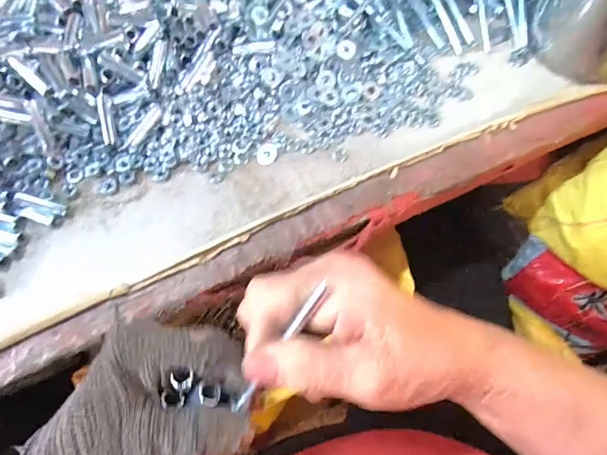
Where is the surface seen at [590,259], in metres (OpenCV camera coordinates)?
(0.314, 0.035, 0.448)

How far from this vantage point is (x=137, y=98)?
1.180 ft

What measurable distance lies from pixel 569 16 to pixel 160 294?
438 mm

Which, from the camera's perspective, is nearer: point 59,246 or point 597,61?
point 59,246

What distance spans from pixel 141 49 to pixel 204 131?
3.66 inches

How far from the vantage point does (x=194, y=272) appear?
1.099 feet

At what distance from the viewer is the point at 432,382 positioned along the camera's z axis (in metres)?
0.184

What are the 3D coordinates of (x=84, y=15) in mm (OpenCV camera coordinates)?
(-207, -200, 366)

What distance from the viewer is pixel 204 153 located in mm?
367

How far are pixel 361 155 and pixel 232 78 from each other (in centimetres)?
14.5

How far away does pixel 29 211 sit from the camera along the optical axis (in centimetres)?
33.7

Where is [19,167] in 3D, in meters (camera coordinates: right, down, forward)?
(-0.256, -0.054, 0.347)

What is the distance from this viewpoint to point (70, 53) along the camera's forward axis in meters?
0.344

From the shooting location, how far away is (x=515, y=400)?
21.1 cm

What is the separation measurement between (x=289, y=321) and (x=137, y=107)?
0.277 m

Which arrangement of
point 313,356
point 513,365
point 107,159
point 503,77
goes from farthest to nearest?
1. point 503,77
2. point 107,159
3. point 513,365
4. point 313,356

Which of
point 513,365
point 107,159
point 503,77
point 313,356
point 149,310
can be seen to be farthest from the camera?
point 503,77

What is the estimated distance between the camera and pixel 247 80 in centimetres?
38.1

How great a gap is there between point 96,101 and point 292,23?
0.199 meters

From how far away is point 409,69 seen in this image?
39.5 cm

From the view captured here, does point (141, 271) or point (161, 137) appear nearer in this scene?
point (141, 271)

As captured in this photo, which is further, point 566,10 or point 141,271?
point 566,10

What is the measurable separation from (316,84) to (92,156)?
22.1cm
